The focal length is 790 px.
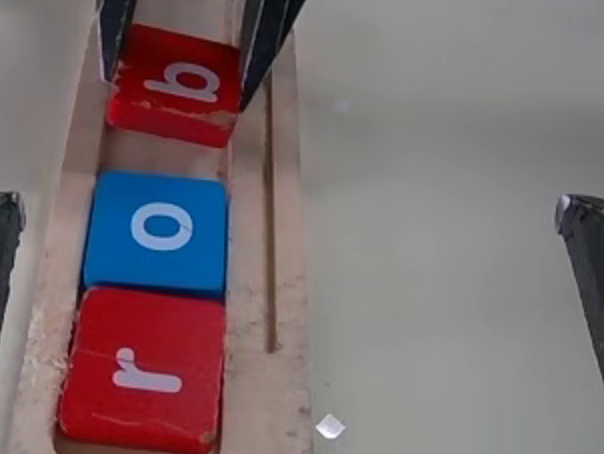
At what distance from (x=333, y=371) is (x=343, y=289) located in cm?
2.2

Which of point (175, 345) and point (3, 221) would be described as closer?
point (3, 221)

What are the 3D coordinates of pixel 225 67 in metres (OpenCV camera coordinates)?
(-0.020, -0.042, 0.204)

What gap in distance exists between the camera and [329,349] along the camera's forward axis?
0.185 metres

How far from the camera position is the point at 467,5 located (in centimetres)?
27.2

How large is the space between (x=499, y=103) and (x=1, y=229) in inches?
7.26

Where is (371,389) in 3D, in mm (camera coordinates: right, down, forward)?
(15, 36, 182)

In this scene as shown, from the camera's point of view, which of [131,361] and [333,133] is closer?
[131,361]

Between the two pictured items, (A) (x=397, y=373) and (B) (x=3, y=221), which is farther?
(A) (x=397, y=373)

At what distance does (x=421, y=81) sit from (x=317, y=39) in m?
0.035

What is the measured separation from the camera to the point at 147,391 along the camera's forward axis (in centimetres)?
16.0

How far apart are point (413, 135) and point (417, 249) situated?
0.131ft

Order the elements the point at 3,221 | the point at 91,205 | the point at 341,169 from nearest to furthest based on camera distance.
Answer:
1. the point at 3,221
2. the point at 91,205
3. the point at 341,169

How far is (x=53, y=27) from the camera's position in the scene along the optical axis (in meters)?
0.226

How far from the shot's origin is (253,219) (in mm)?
195

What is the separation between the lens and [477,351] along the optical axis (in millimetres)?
194

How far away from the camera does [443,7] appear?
0.269 metres

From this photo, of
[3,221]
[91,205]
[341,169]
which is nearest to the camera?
[3,221]

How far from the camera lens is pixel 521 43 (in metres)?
0.265

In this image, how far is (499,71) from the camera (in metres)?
0.255

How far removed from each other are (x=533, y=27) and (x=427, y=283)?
4.67 inches

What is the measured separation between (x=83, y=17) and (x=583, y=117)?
6.18 inches

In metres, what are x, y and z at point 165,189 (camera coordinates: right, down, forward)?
(-0.033, -0.009, 0.188)
